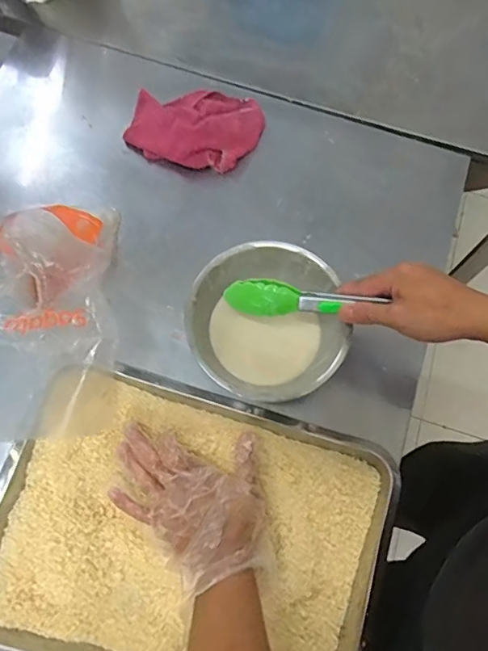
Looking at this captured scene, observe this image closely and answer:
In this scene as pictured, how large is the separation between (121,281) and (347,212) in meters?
0.30

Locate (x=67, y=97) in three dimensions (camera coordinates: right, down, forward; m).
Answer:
(-0.244, -0.315, 0.684)

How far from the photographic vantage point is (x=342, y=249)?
639 millimetres

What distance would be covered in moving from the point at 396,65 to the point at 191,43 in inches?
11.88

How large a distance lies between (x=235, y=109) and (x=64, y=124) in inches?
9.13

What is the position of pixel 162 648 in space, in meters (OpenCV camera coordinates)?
(-0.079, 0.315, 0.483)

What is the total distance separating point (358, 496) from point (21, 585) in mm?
350

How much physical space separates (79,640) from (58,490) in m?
0.14

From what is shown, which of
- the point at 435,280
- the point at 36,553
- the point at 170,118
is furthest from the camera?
the point at 170,118

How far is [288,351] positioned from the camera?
567mm

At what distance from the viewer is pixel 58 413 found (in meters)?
0.51

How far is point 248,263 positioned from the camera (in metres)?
0.55

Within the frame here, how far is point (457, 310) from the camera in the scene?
0.42 m

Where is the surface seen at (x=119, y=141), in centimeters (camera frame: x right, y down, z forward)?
(-16.6, -24.4, 65.8)

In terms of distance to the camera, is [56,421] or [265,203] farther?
[265,203]

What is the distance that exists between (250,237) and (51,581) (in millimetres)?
446

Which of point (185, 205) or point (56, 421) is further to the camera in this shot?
point (185, 205)

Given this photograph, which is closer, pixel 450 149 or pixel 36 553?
pixel 36 553

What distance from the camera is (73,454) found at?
51.3 centimetres

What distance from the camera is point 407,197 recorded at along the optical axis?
0.66 m

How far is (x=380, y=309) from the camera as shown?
0.46 m

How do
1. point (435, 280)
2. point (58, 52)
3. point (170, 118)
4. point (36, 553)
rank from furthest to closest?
point (58, 52), point (170, 118), point (36, 553), point (435, 280)

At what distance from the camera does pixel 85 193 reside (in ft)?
2.11
